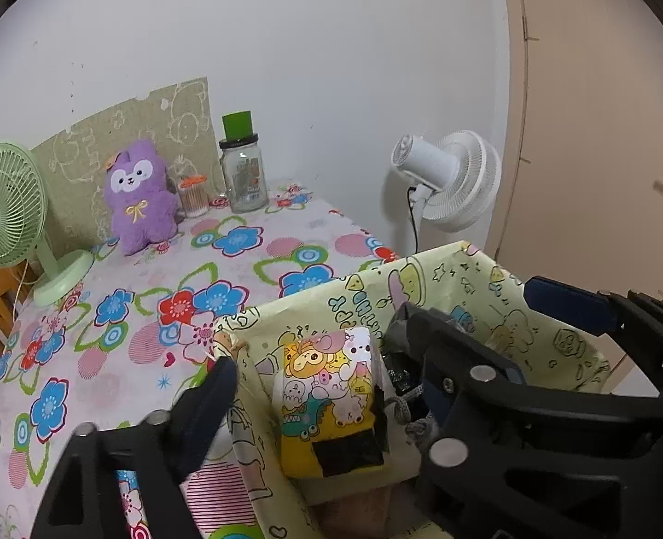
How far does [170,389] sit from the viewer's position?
0.22m

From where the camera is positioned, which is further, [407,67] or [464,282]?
[407,67]

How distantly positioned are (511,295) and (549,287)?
58 millimetres

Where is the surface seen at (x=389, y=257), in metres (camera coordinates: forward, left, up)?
(0.370, -0.076, 0.016)

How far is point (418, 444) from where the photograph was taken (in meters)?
0.12

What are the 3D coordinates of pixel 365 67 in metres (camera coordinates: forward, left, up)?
(0.593, -0.089, 0.521)

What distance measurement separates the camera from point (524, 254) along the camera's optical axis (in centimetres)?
101.1

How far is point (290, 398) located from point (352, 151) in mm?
700

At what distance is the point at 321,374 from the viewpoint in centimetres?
13.4

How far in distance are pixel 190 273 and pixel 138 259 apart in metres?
0.15

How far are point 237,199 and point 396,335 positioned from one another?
0.42 m

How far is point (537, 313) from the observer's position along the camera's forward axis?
15.0 cm

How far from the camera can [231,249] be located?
0.41 meters

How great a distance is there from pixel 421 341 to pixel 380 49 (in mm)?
782

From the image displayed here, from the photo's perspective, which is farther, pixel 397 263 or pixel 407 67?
pixel 407 67

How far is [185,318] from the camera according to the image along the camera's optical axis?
0.963ft

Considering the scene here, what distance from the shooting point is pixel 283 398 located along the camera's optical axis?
0.440 feet

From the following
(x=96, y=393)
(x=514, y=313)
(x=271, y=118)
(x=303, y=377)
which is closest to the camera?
(x=303, y=377)

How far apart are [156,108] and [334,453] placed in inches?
25.29

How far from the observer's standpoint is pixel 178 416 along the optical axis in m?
0.07

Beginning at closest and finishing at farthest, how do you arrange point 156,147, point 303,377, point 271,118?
point 303,377 → point 156,147 → point 271,118

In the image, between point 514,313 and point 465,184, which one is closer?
point 514,313

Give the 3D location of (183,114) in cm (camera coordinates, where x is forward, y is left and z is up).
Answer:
(47.2, 30.9, 33.1)
